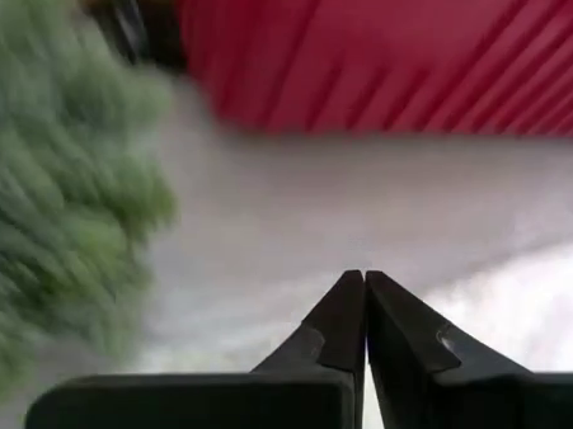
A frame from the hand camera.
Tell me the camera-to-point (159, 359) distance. 19.9 cm
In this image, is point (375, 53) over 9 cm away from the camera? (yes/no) yes
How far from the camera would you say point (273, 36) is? 20.4 cm
